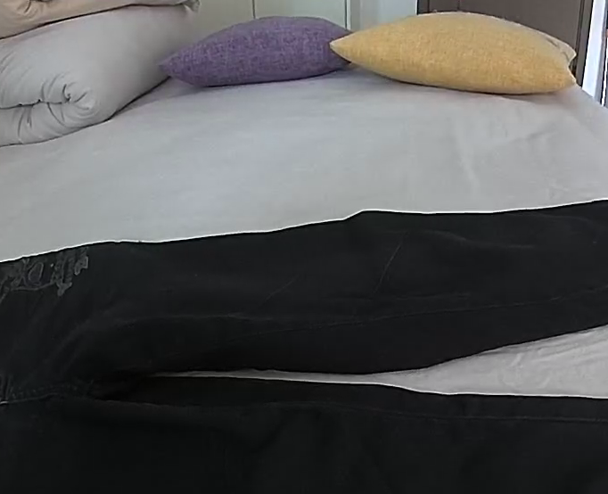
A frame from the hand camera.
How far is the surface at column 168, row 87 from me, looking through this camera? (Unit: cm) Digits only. 131.7
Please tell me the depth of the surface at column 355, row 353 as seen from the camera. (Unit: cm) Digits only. 35.7
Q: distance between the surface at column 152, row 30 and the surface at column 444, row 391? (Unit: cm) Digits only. 131.2
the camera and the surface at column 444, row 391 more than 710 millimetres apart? no
